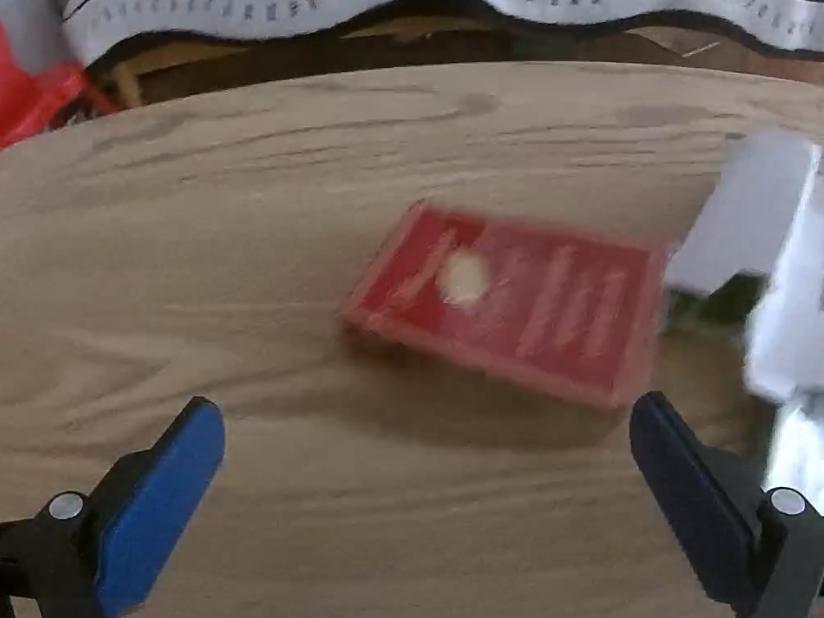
- What is the longest measurement of the red packet near (x=549, y=308)?
- Best guess, 9.4 cm.
- Distance of the red packet near (x=549, y=308) from the lens?
- That's 14.6 cm.
